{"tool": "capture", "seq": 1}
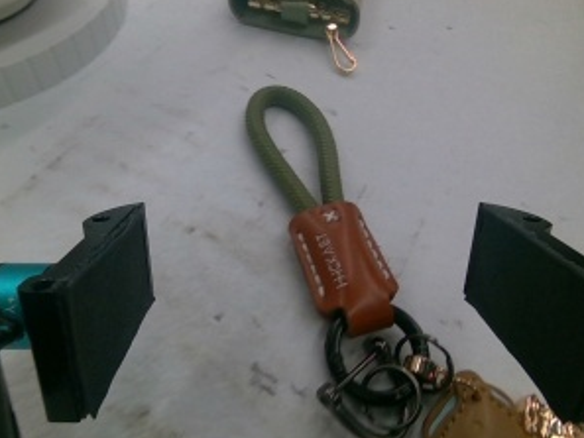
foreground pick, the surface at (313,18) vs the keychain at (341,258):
The keychain at (341,258)
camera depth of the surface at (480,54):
0.223 metres
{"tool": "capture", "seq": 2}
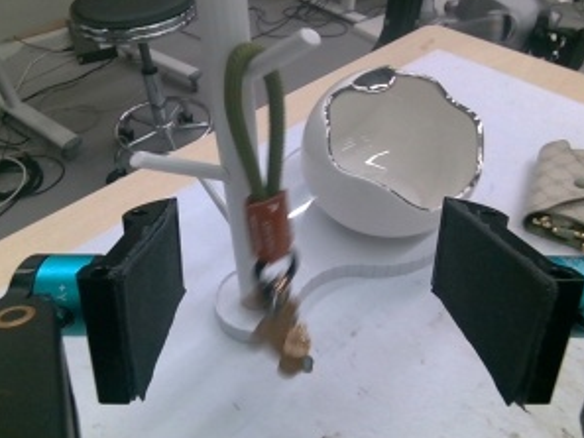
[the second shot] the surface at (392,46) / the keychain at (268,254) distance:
0.527 metres
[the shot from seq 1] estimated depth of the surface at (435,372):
0.111 metres
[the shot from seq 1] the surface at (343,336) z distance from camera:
0.121 metres
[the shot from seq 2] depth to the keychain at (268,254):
0.210 metres
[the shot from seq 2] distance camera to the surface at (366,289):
0.329 metres
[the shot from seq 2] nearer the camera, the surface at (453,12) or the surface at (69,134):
The surface at (69,134)
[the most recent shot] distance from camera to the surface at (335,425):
0.261 metres
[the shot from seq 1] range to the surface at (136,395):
0.105 metres
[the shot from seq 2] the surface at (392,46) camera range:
0.633 metres
